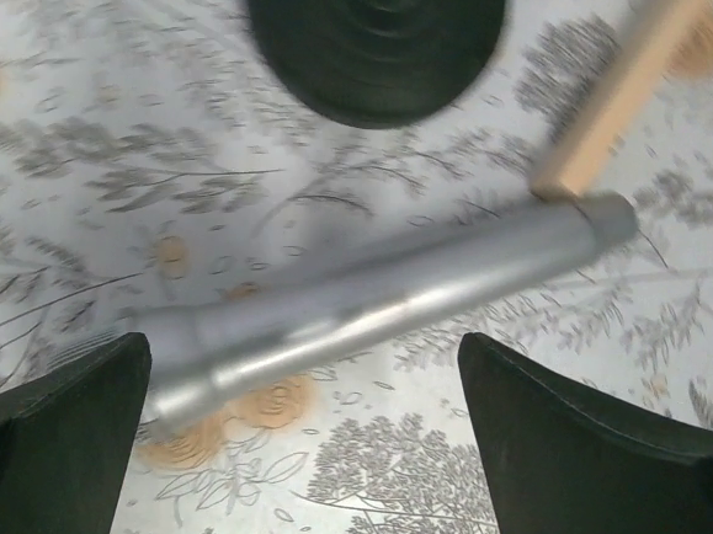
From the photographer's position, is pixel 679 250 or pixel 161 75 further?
pixel 679 250

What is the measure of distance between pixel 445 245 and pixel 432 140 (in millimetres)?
51

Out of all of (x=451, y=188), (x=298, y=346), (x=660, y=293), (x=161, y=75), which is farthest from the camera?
(x=660, y=293)

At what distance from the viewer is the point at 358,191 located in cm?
22.7

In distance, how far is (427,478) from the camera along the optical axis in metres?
0.233

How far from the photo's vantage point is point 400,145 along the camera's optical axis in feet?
0.757

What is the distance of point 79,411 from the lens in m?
0.098

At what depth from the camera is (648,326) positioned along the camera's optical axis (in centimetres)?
25.4

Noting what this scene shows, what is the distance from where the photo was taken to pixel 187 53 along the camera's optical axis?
0.697 ft

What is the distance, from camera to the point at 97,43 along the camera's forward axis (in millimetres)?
205

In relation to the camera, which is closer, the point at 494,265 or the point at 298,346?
the point at 298,346

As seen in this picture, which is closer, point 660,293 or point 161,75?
point 161,75

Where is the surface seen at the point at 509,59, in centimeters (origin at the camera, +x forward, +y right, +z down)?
(24.0, 6.7, -9.2)

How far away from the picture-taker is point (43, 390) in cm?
9.3

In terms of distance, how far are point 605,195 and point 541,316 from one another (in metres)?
0.058

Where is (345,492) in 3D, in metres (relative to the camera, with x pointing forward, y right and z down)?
(0.225, -0.005, 0.097)

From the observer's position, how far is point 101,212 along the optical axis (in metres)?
0.206

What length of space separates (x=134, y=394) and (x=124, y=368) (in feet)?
0.036

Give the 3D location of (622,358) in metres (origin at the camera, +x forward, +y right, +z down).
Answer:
(0.251, 0.121, 0.042)

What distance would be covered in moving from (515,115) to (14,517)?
0.231 m

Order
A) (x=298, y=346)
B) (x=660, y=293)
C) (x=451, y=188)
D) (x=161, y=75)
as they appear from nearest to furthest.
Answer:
(x=298, y=346) → (x=161, y=75) → (x=451, y=188) → (x=660, y=293)

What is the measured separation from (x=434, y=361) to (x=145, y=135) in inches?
6.05

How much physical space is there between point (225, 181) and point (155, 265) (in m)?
0.045
